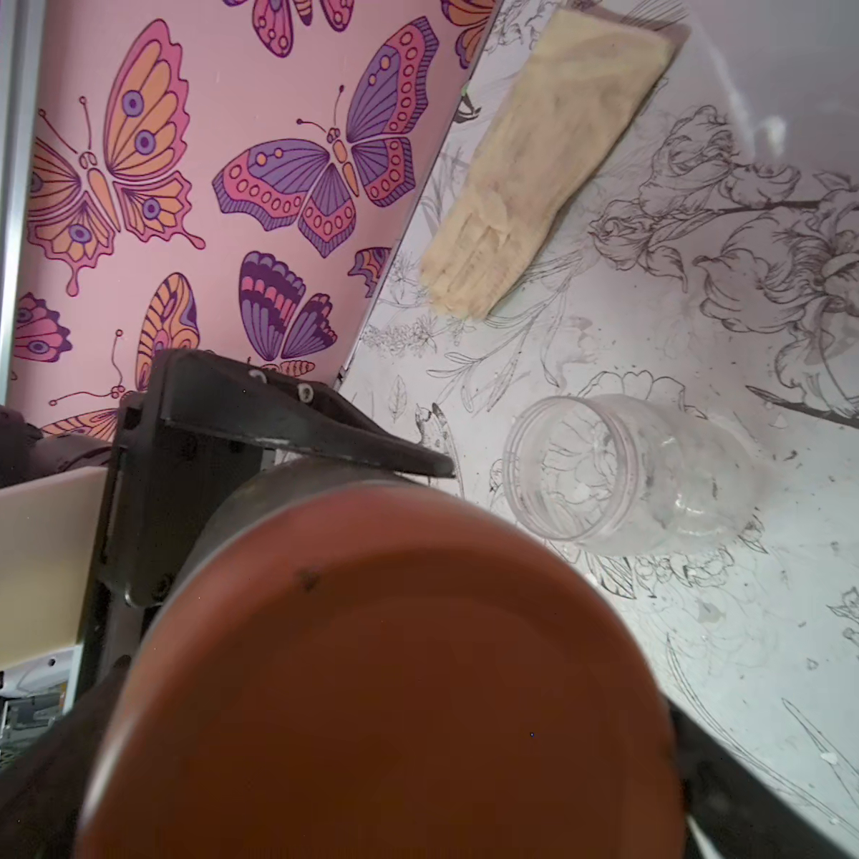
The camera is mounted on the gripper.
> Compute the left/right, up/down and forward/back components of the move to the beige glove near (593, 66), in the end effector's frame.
Shift 6.6 inches right, 5.9 inches up and 15.1 inches forward.
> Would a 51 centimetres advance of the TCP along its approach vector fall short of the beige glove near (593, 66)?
No
